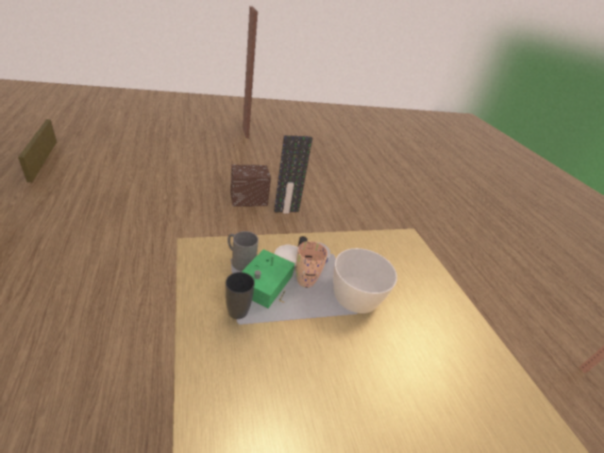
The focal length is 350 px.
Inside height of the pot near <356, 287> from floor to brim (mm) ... 105 mm
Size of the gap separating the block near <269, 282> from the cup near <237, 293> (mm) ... 17 mm
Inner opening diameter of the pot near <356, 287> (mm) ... 180 mm
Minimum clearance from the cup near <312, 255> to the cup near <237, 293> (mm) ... 157 mm
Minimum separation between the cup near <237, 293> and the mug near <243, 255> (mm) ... 117 mm
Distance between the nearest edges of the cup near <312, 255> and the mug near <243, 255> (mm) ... 124 mm
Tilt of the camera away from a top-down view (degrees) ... 53°
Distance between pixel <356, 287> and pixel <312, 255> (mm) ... 173 mm
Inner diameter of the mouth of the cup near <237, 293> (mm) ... 71 mm
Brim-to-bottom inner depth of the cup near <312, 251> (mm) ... 123 mm
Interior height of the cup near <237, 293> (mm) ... 111 mm
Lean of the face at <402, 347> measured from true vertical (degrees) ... 90°
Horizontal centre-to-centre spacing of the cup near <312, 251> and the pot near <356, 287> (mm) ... 163 mm
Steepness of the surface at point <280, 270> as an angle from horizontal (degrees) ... 1°
